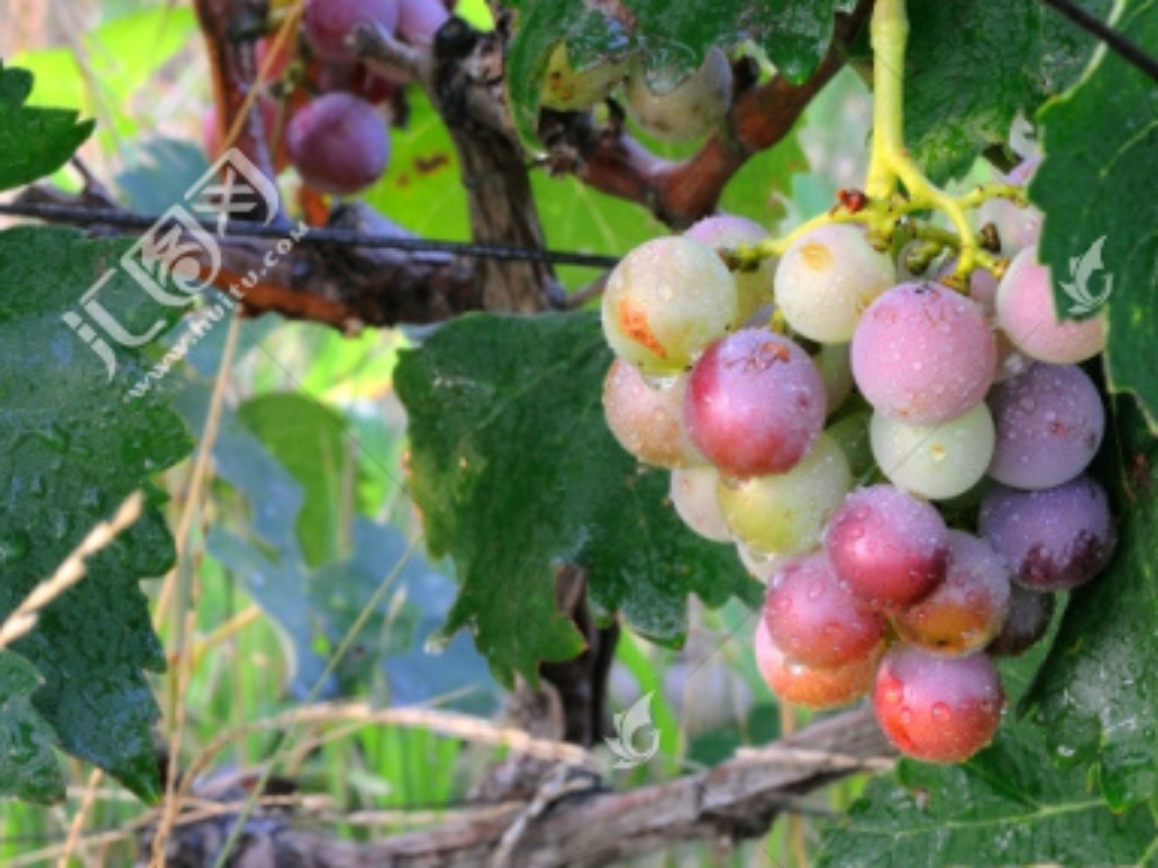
The real-world width of the grape bunch at (x=875, y=455) is close to 79 mm.
